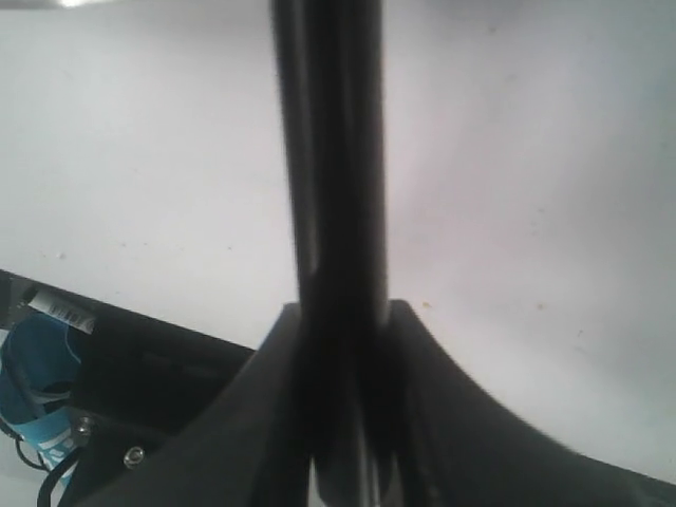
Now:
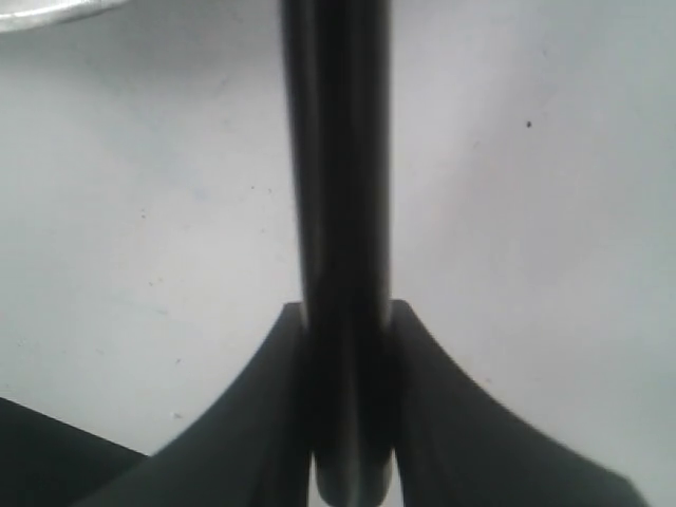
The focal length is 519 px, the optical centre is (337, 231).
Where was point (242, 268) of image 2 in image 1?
[432, 111]
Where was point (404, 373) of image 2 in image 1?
on the gripper
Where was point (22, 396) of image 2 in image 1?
[138, 308]
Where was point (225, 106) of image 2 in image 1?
out of view
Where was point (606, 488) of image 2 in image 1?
on the gripper
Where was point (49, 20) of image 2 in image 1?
out of view
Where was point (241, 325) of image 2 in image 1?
[421, 202]
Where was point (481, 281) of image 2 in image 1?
out of view
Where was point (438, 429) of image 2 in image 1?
on the gripper
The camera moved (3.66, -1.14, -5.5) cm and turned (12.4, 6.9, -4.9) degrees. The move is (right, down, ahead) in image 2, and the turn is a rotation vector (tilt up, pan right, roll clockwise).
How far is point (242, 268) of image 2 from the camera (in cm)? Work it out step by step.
Same point in image 1: (432, 111)
Lens distortion: small
Without the rotation = (432, 111) rotated by (-12.4, -6.9, 4.9) degrees = (372, 232)
Parallax in x = 372 - 242 = 130 px
Pixels from centre = 372 - 337 = 35 px
Depth = (focal length * move right - pixels from centre * move ahead) / parallax = (519 * 3.66 - 35 * (-5.5)) / 130 = (1899.54 - (-192.5)) / 130 = 2092.04 / 130 = 16.1 cm
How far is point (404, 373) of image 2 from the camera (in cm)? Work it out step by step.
Same point in image 1: it moves with the camera, so can't triangulate
Estimated depth ≈ 8.6 cm
